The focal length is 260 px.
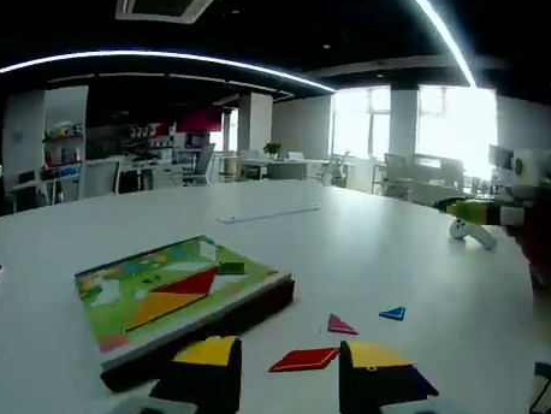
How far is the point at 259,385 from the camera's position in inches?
5.96

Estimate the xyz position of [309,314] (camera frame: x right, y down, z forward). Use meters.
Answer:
(0.035, 0.110, 0.243)

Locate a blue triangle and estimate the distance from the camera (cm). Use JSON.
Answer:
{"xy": [394, 313], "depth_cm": 23.8}

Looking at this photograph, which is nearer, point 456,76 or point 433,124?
point 456,76

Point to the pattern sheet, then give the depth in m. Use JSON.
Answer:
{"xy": [124, 320], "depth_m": 0.178}

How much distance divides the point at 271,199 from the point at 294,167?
3.460m

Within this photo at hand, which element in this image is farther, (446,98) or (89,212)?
(446,98)

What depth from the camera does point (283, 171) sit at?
14.367 ft

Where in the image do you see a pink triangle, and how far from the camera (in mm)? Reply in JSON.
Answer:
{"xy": [343, 324], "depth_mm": 225}

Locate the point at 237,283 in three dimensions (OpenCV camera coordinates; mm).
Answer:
(-40, 80, 256)

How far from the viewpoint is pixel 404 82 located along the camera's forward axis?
12.364ft

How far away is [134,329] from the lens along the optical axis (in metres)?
0.169

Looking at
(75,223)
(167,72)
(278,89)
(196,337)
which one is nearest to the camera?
(196,337)

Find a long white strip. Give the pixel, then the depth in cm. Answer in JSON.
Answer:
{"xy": [266, 213], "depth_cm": 64.4}

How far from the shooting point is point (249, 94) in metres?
5.486

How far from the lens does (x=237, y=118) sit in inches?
225.60

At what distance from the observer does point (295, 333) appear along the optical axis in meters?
0.213

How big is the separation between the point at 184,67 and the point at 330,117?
3.146m

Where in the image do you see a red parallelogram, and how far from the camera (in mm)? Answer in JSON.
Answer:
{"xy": [304, 360], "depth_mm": 178}

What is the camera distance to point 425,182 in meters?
1.820

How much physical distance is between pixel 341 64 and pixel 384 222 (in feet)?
13.907

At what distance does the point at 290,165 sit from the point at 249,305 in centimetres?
413.7
